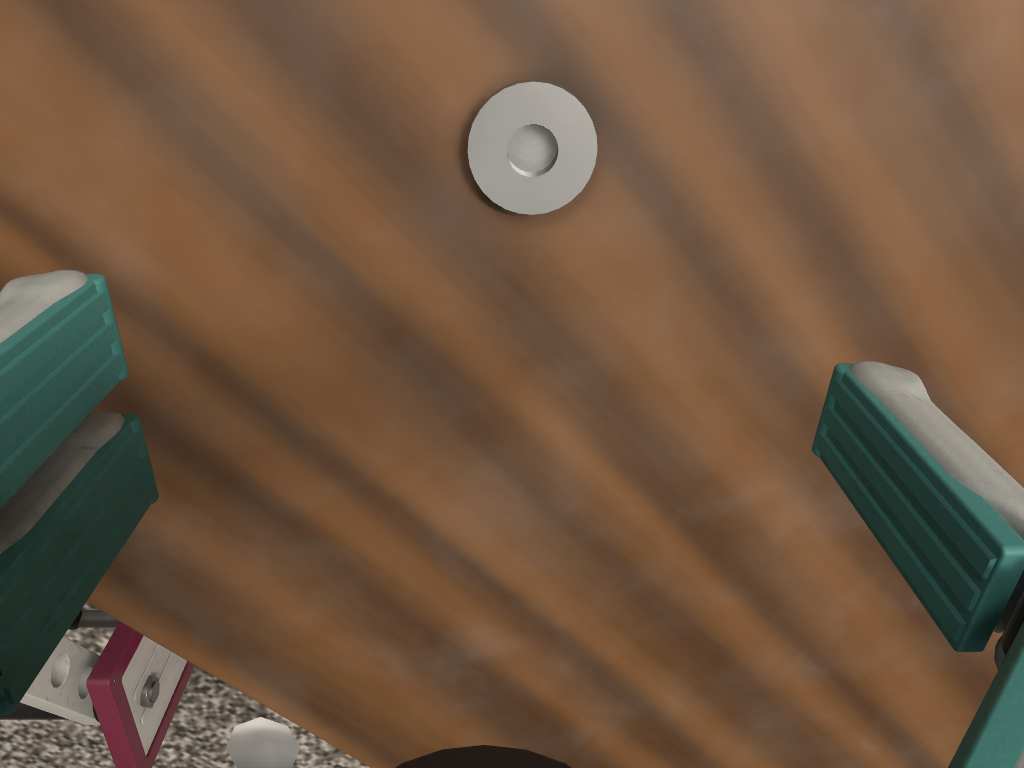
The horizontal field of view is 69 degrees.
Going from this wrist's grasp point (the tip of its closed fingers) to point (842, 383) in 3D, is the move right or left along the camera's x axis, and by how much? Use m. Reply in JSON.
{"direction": "right", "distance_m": 0.061}

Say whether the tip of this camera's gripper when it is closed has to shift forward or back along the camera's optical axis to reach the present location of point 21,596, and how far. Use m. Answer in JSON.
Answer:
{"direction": "back", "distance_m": 0.033}

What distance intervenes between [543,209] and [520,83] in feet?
0.127

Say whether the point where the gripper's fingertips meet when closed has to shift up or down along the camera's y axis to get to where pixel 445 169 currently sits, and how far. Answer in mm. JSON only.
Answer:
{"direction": "up", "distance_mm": 71}

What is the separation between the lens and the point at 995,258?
25.9cm

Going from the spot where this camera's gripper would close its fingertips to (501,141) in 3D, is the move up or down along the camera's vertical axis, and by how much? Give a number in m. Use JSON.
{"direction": "up", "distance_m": 0.077}

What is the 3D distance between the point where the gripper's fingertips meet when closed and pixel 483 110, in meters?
0.126

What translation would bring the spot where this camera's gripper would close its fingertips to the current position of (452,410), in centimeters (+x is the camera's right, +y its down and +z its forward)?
(-1.8, 0.7, 15.1)

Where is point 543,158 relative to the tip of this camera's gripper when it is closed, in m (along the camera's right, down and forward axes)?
(0.015, -0.074, 0.106)

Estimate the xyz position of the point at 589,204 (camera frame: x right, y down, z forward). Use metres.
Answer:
(0.025, -0.059, 0.246)

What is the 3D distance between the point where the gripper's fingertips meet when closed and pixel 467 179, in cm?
12.9

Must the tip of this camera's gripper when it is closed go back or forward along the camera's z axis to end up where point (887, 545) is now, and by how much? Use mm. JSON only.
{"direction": "back", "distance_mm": 20}

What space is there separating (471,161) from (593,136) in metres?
0.038

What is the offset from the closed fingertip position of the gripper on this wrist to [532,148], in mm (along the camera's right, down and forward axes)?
(11, -77, 104)

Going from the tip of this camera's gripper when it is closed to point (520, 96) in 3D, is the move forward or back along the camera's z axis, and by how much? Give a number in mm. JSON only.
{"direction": "forward", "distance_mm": 91}

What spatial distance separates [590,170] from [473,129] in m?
0.038

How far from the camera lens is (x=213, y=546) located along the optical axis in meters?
0.314

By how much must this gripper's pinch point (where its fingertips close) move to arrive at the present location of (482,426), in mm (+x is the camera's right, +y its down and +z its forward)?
(-6, 14, 155)

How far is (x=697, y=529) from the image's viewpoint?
1.035ft

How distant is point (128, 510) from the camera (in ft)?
0.422
